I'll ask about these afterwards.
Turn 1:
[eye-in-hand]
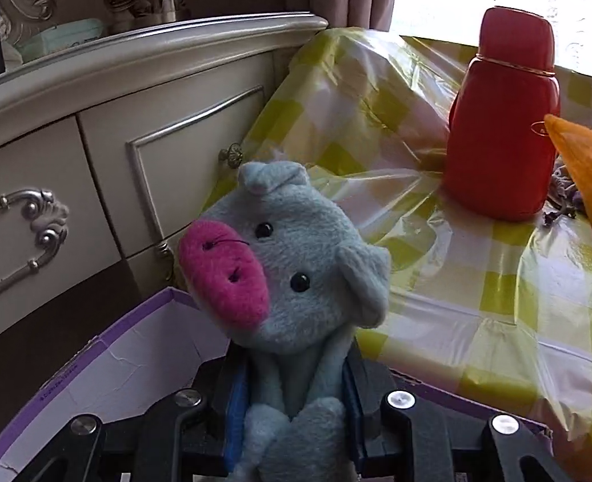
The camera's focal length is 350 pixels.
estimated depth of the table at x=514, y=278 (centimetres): 26.5
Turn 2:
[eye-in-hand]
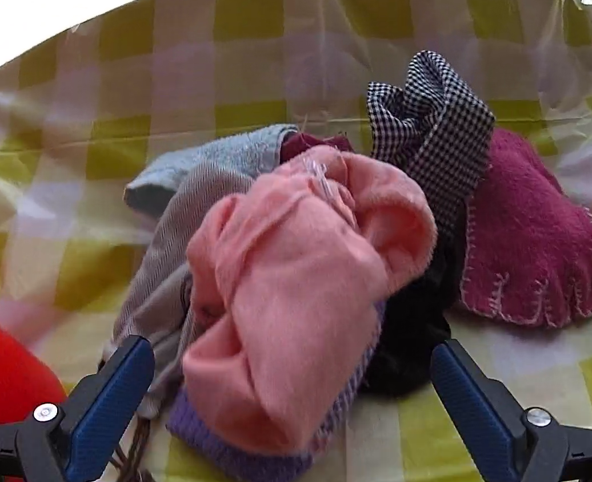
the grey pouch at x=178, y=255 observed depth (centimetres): 17.7
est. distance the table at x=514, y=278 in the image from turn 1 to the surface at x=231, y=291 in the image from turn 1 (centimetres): 27.3
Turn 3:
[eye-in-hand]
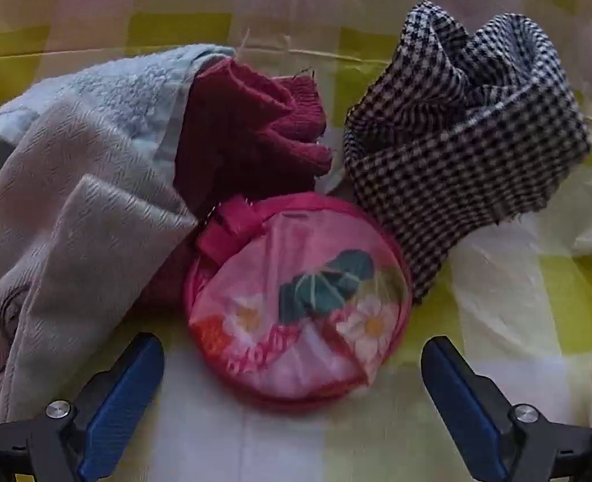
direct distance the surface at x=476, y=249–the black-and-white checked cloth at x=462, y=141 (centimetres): 7.6
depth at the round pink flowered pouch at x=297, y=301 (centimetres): 10.4
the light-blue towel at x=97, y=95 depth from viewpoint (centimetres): 9.3
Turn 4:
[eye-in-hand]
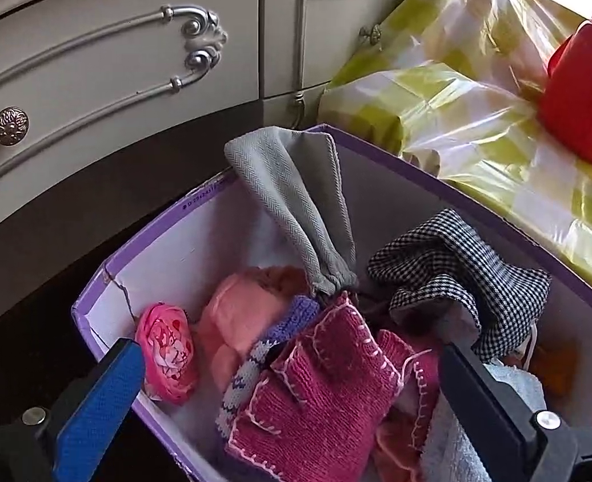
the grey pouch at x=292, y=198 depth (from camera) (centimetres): 24.6
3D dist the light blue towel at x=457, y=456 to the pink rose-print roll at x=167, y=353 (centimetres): 19.2
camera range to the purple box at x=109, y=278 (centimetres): 18.9
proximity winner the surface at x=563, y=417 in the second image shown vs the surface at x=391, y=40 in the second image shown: surface at x=563, y=417 in the second image shown
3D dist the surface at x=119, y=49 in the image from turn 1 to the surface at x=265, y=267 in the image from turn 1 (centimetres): 21.7
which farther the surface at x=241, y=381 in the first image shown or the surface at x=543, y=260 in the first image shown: surface at x=543, y=260 in the first image shown
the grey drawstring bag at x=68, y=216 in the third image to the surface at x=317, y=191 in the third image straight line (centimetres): 10.2
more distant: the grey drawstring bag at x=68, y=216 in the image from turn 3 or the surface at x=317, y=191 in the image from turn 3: surface at x=317, y=191 in the image from turn 3
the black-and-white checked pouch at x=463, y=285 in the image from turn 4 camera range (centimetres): 21.3
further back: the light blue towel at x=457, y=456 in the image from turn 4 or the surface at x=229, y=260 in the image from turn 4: surface at x=229, y=260 in the image from turn 4
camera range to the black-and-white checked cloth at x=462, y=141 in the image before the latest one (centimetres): 9.2
